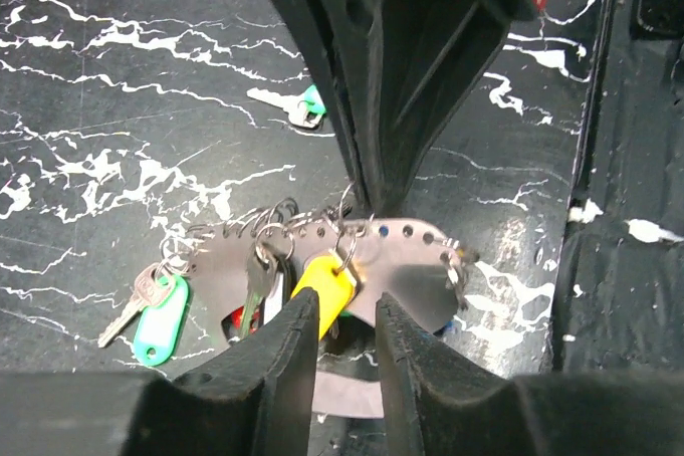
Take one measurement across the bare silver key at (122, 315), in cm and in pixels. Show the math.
Actual size ≈ 4.2 cm
Endpoints: (98, 340), (156, 282)
Apparent size = sqrt((156 - 98)^2 + (340 - 282)^2) = 82 px
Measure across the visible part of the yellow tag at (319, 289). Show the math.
Actual size ≈ 2.2 cm
Endpoints: (301, 275), (344, 308)
Apparent size = sqrt((344 - 301)^2 + (308 - 275)^2) = 54 px
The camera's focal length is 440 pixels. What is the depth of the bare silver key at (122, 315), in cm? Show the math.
Depth = focal length * actual size / apparent size = 440 * 4.2 / 82 = 22.5 cm
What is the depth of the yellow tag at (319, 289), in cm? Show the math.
Depth = focal length * actual size / apparent size = 440 * 2.2 / 54 = 17.9 cm
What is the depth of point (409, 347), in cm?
9.1
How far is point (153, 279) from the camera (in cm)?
24.1
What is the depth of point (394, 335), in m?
0.099
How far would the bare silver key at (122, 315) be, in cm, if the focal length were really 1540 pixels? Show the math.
Depth = focal length * actual size / apparent size = 1540 * 4.2 / 82 = 78.9 cm
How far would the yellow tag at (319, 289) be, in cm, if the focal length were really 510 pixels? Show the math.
Depth = focal length * actual size / apparent size = 510 * 2.2 / 54 = 20.8 cm
